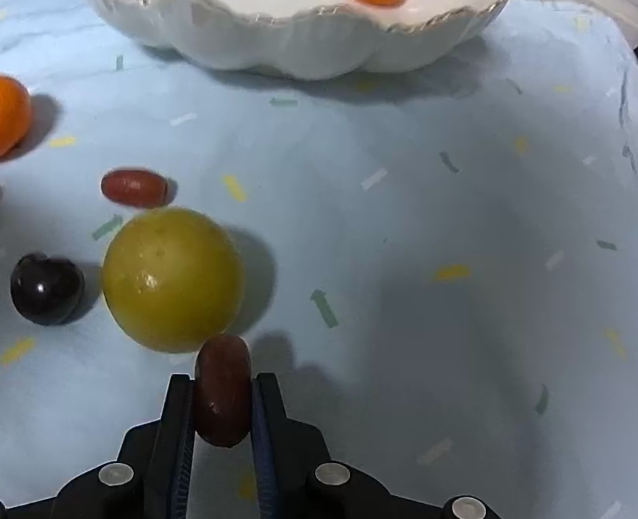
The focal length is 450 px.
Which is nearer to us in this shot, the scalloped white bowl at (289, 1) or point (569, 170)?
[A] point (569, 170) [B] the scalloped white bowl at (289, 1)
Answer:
[A]
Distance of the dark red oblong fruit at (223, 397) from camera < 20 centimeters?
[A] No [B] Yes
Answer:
[B]
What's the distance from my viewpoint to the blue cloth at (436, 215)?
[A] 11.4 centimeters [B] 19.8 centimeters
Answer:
[B]
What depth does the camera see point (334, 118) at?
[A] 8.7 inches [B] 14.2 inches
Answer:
[A]
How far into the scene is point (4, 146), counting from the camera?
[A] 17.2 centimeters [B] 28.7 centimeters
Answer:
[A]
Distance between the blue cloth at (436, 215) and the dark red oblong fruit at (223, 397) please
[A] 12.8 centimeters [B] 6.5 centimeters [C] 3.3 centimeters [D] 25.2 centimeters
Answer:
[A]
